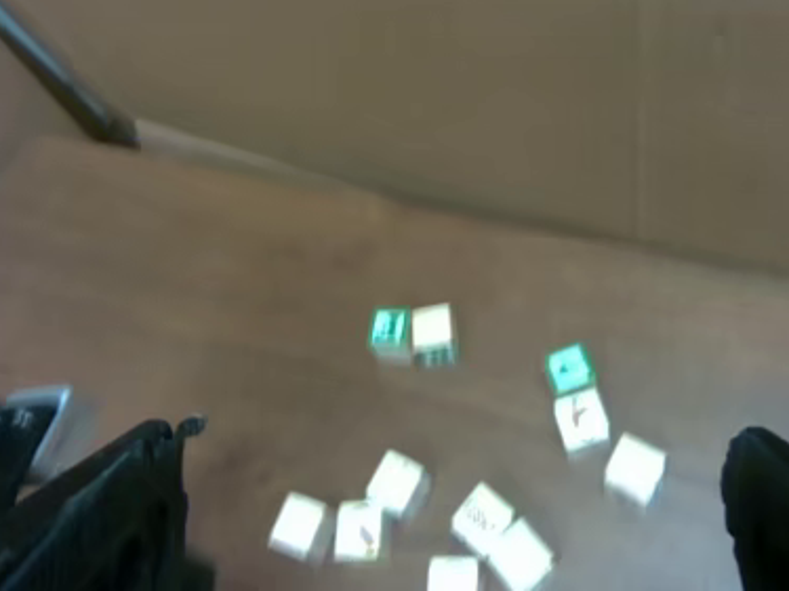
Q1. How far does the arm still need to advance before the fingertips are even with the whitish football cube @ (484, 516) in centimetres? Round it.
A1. ~24 cm

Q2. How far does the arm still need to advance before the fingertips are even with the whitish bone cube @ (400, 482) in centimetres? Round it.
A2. ~27 cm

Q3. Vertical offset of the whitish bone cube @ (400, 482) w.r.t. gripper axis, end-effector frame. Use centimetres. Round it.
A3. down by 29 cm

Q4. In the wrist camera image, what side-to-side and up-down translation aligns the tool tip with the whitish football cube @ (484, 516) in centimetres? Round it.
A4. right by 1 cm, then down by 29 cm

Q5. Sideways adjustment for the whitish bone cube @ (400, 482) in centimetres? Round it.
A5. left by 5 cm

